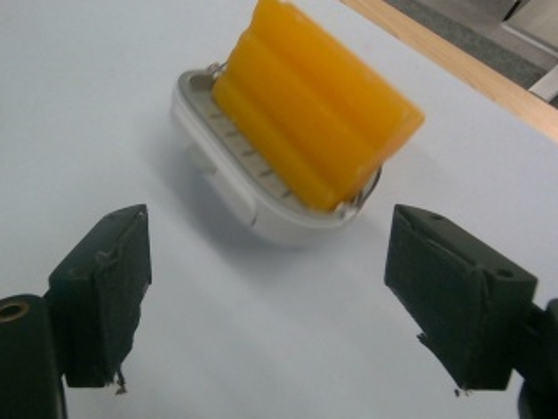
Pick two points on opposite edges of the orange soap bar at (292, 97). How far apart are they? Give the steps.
Physical span ≈ 10.1 cm
Endpoints: (235, 49), (376, 169)
Span in pixels = √((376 - 235)² + (169 - 49)²) = 185 px
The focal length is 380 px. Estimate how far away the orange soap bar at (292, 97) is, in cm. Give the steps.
Distance = focal length · physical span / span in pixels = 380 · 10.1 / 185 = 20.7 cm
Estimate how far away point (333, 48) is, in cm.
18.5
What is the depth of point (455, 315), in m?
0.075
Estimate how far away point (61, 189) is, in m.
0.246
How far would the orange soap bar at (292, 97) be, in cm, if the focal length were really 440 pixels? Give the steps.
Distance = focal length · physical span / span in pixels = 440 · 10.1 / 185 = 24.0 cm
